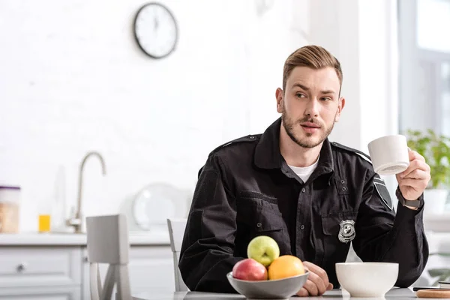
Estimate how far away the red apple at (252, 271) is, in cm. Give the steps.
Edge pixels: (231, 271), (267, 273)
True span: about 6.8 cm
Apparent span = sqrt((267 - 231)^2 + (273 - 271)^2) = 36 px
Focal length: about 660 px
Distance from the camera = focal length * true span / apparent span = 660 * 6.8 / 36 = 124.7 cm
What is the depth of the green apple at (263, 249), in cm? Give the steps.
Edge pixels: (246, 251), (279, 251)
True span: about 6.3 cm
Apparent span = 279 - 246 = 33 px
Distance from the camera = focal length * true span / apparent span = 660 * 6.3 / 33 = 126.0 cm
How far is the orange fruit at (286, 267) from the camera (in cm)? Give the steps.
Edge pixels: (267, 271), (303, 263)
True span: about 6.7 cm
Apparent span = sqrt((303 - 267)^2 + (271 - 263)^2) = 37 px
Distance from the camera = focal length * true span / apparent span = 660 * 6.7 / 37 = 119.5 cm
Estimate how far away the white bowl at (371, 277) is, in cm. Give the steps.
Edge pixels: (336, 276), (398, 276)
True span: about 12.9 cm
Apparent span = 398 - 336 = 62 px
Distance from the camera = focal length * true span / apparent span = 660 * 12.9 / 62 = 137.3 cm
